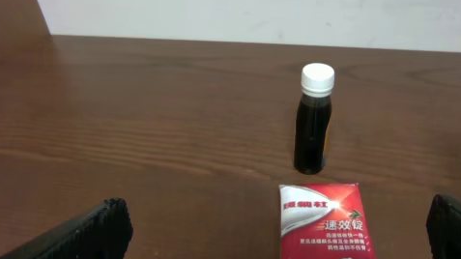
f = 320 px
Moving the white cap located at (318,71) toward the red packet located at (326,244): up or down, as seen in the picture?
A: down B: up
A: down
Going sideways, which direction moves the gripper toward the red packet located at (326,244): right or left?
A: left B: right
B: right
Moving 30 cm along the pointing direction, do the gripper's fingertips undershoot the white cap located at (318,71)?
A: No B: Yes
A: No
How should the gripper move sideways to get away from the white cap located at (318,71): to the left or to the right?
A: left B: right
A: left
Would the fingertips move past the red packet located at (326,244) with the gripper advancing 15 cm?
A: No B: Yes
B: Yes
